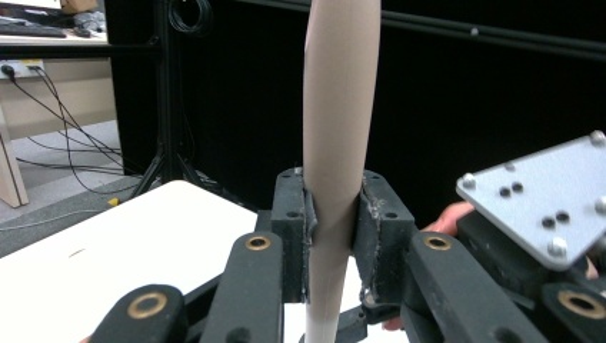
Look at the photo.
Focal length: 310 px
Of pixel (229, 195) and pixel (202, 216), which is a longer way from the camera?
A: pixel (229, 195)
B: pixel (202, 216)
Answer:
A
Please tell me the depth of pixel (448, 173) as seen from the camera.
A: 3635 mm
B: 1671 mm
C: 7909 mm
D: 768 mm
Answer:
D
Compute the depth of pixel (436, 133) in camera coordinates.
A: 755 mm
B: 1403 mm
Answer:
A
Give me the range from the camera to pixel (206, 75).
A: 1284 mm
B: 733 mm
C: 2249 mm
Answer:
A
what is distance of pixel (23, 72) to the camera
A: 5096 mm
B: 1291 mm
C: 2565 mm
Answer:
B
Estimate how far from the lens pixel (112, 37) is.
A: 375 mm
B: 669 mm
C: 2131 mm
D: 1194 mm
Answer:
D
